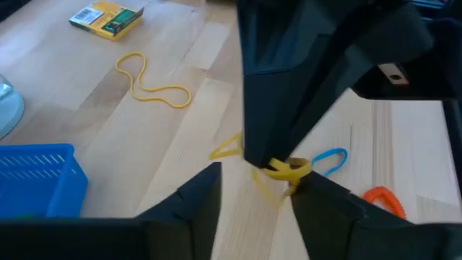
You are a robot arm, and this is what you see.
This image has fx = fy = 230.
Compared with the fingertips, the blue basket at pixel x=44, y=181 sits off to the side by 217 millimetres left.
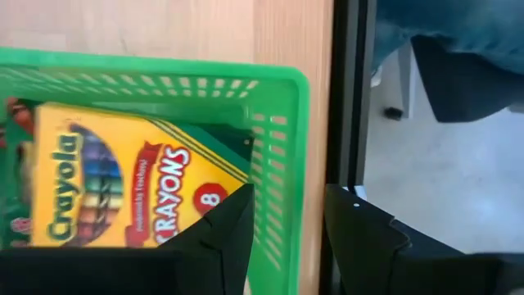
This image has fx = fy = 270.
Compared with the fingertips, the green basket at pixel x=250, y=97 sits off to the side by 17 millimetres left.
